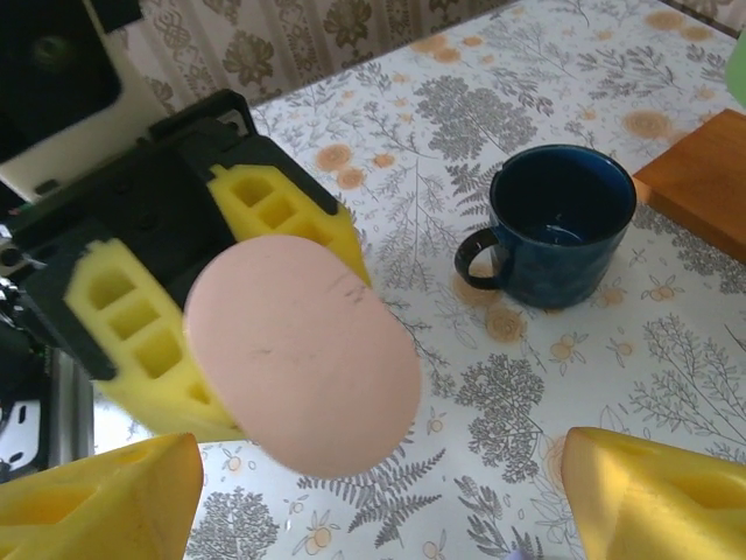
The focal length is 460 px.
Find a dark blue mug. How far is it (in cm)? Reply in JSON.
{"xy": [560, 233], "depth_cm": 35.9}
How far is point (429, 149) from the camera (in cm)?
46.0
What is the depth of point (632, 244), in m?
0.36
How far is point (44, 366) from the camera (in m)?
0.39
